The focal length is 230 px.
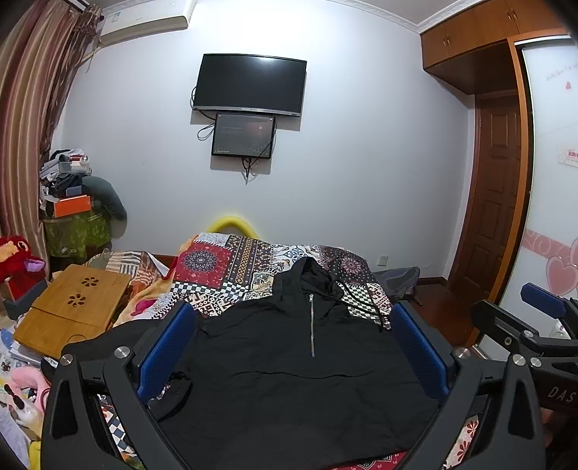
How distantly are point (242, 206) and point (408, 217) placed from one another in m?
1.36

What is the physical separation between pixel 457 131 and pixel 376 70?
992mm

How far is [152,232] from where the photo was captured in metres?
1.54

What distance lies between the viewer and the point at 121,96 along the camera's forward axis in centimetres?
119.0

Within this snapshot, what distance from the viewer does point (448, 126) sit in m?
1.60

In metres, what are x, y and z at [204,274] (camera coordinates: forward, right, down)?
(0.691, -0.265, 0.125)

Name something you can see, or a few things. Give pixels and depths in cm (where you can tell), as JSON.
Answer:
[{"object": "bamboo lap tray", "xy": [71, 307]}, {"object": "black hoodie", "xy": [292, 379], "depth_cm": 35.3}, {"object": "smaller screen", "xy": [243, 135], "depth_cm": 138.0}, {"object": "bed", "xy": [254, 258], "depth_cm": 86.5}, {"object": "patchwork bedspread", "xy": [231, 265], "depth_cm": 77.6}, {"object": "red plush toy", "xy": [11, 258]}]

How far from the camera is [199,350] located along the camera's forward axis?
387mm

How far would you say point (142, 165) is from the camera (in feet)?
4.56

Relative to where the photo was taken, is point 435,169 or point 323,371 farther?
point 435,169

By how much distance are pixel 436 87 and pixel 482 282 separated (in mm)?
1799

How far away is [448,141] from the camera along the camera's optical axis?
5.383ft

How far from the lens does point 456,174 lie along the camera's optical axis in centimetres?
174.5

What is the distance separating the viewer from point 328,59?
133.7 centimetres

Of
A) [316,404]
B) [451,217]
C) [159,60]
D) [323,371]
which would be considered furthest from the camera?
[451,217]

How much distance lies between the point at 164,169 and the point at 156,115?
1.367 ft

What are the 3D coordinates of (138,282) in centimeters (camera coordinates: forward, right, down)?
(87.2, -68.0, 21.1)

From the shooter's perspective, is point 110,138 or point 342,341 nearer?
point 342,341
